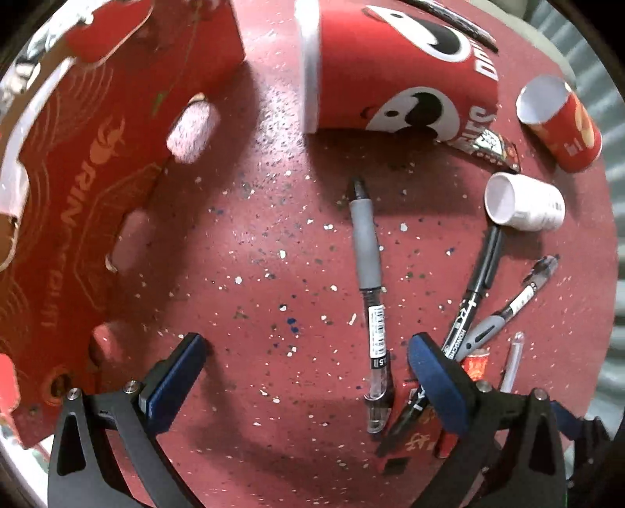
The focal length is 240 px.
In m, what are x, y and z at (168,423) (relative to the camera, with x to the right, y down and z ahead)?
(-0.050, 0.057, 0.063)

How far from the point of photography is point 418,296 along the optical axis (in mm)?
105

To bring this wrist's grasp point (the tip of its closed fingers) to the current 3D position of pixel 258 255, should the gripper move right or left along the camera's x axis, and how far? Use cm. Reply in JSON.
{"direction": "left", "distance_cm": 2.2}

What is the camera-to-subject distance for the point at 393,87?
65 millimetres

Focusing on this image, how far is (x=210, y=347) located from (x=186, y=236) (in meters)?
0.056

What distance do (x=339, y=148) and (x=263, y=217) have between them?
5.0 centimetres

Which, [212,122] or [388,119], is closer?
[388,119]

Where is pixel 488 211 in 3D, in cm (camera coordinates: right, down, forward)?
(9.4, -2.9, 9.6)

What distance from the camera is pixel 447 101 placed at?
0.066 m

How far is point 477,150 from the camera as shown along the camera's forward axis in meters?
0.096

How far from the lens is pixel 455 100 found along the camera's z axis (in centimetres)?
6.5

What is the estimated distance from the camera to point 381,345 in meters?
0.097

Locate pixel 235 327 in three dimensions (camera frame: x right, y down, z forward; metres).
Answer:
(-0.033, 0.028, 0.107)

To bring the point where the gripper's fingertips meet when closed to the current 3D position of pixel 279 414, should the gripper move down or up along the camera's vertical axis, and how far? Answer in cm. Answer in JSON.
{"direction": "down", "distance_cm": 4.0}

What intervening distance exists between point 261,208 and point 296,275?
0.115 feet

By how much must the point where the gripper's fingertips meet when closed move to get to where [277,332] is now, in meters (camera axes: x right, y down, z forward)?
(-0.013, -0.005, -0.024)

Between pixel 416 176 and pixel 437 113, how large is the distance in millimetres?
35

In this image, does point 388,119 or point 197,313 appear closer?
point 388,119

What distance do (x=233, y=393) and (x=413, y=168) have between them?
144 millimetres

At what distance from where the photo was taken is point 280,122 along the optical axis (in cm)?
10.8

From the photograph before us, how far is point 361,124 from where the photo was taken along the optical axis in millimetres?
92

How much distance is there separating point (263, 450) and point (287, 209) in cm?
13.1

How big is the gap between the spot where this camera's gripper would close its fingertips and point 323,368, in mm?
29

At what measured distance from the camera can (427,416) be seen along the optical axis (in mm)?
99
